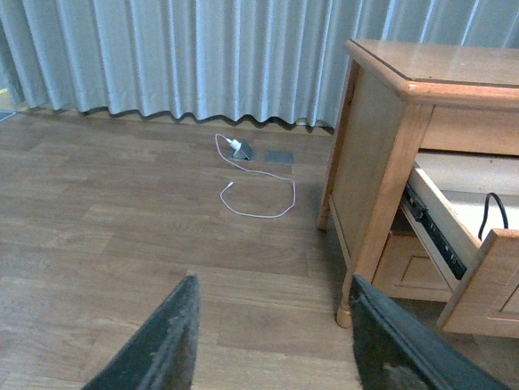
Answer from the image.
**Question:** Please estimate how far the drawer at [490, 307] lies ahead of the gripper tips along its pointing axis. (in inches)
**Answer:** 8.2

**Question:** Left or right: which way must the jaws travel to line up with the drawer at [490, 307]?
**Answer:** right

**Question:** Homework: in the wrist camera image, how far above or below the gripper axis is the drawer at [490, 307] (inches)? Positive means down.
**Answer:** 8.2

